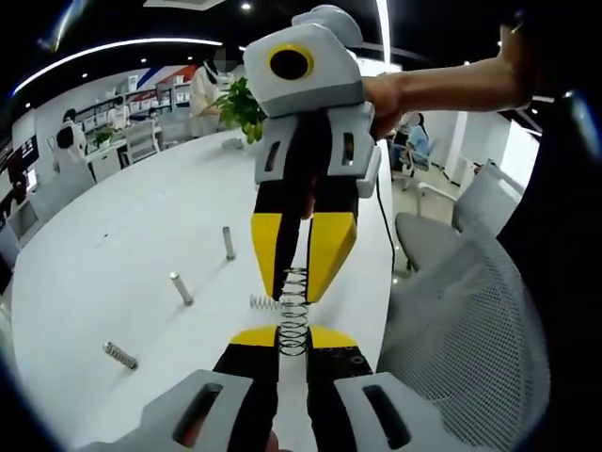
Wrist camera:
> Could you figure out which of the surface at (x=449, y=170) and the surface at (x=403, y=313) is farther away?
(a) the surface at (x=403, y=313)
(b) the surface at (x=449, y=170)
b
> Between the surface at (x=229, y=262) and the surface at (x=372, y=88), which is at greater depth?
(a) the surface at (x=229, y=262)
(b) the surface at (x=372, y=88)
a
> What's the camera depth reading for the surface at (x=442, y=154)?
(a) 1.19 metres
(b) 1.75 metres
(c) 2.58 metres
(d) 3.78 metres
d
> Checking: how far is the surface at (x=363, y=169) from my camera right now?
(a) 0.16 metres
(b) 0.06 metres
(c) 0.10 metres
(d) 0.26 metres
c
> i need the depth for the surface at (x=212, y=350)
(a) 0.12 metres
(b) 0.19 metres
b
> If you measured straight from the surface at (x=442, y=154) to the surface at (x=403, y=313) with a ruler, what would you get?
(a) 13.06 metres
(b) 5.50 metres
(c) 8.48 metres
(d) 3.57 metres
b
